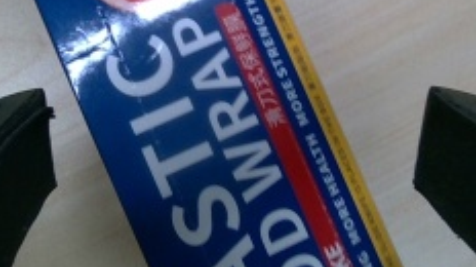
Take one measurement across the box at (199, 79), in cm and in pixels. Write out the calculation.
Real size ≈ 5.0 cm
Opposite edges: (91, 128), (297, 36)
Size in pixels = √((297 - 91)² + (128 - 36)²) = 226 px
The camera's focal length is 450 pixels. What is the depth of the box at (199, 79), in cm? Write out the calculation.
Depth = focal length · real size / size in pixels = 450 · 5.0 / 226 = 10.0 cm
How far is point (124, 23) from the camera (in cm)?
9.6
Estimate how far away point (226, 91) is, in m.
0.097
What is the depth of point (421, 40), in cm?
16.2
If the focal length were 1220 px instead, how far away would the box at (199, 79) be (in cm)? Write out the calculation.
Depth = focal length · real size / size in pixels = 1220 · 5.0 / 226 = 27.0 cm
